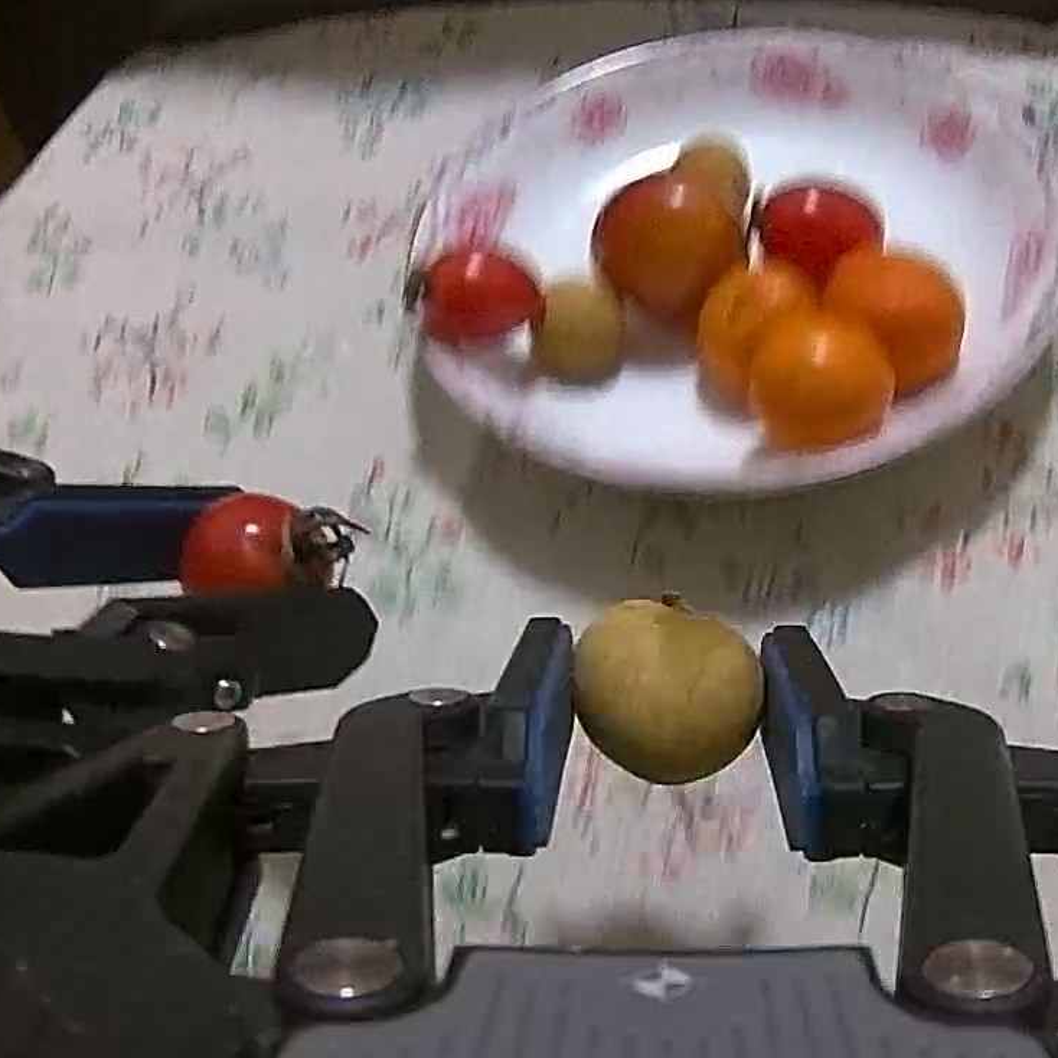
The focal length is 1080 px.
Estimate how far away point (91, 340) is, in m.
0.330
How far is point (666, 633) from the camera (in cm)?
13.4
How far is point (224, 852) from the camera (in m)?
0.076
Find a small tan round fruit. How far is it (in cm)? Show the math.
Location: (669, 692)
Edges: (575, 642), (751, 738)
Size in pixels = √((751 - 575)² + (738 - 642)²) = 200 px
Physical size ≈ 2.6 cm
Distance from the camera = focal length · physical size / size in pixels = 1080 · 2.6 / 200 = 14.0 cm
